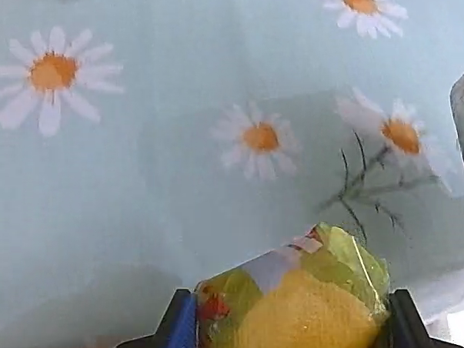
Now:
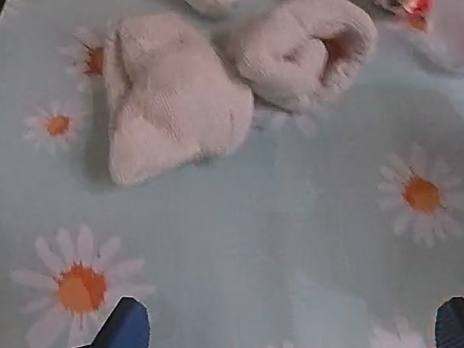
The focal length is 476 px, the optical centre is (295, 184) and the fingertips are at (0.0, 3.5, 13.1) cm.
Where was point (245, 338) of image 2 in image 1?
[212, 100]
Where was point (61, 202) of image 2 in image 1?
[34, 12]
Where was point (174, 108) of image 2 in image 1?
out of view
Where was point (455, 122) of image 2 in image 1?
out of view
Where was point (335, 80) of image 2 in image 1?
out of view
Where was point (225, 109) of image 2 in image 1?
out of view
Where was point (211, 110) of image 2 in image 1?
out of view
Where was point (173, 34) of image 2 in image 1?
out of view
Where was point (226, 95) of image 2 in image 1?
out of view
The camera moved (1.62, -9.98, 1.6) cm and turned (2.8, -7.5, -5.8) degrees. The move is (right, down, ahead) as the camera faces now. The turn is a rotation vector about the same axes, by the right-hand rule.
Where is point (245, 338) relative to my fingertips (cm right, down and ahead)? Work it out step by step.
Same point in image 1: (212, 100)
Lens distortion: small
With the camera's turn undone = (212, 100) rotated by (-2.8, 7.5, 5.8) degrees = (283, 120)
Parallax in y = 120 - 338 = -218 px
Pixels from centre = 120 - 184 = -64 px
Depth = (focal length × move down - pixels from centre × move ahead) / parallax = (476 × (-9.98) - (-64) × 1.6) / (-218) = (-4750.48 - (-102.4)) / (-218) = -4648.08 / (-218) = 21.3 cm
Right of the camera ≈ -2.3 cm
Down from the camera ≈ 7.2 cm
From the fingertips = (right, down, depth) - fingertips = (-2.3, 7.2, 21.3) - (0.0, 3.5, 13.1) = (-2.3, 3.7, 8.2) cm
Between the fingers? no
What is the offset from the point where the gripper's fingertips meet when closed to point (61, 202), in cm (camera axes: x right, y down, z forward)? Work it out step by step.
Same point in image 1: (34, 12)
Lens distortion: too large to triangulate
Estimated depth ≈ 21.2 cm
Right of the camera ≈ -11.4 cm
Down from the camera ≈ 0.9 cm
From the fingertips = (right, down, depth) - fingertips = (-11.4, 0.9, 21.2) - (0.0, 3.5, 13.1) = (-11.4, -2.6, 8.1) cm
Between the fingers? no
